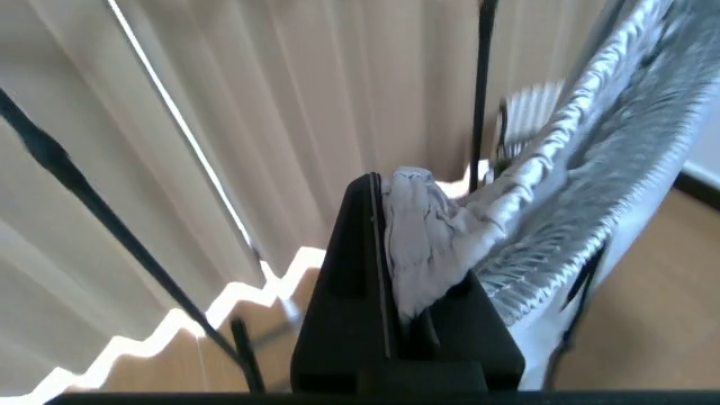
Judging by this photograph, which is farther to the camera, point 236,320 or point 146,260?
point 236,320

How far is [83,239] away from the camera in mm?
854

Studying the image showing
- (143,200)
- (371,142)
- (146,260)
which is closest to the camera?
(146,260)

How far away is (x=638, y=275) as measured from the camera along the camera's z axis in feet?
3.563

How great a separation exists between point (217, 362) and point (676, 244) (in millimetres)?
1433

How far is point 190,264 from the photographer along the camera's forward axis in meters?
1.045

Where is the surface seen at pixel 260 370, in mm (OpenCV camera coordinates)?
(-264, 488, 1041)

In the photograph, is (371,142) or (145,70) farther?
(371,142)

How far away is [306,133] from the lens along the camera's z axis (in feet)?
3.098

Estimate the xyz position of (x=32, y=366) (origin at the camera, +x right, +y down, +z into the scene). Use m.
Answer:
(-0.878, 0.462, 1.011)

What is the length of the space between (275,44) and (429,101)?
0.461 metres

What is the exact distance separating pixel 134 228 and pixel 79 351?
48.3 cm

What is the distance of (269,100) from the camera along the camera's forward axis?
831mm

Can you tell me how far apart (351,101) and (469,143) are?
1.677 ft

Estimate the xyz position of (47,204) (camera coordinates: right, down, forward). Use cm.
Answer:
(-63.8, 1.4, 77.2)

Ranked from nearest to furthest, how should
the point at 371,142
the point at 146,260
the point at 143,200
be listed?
the point at 146,260
the point at 143,200
the point at 371,142

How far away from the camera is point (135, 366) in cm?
109.5

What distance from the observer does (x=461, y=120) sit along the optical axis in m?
1.152

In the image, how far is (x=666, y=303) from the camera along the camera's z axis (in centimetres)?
101.9

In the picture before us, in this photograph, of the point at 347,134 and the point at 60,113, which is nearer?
the point at 60,113

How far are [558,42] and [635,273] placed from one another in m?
0.758

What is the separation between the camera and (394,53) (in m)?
0.913

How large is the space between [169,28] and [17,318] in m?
0.808
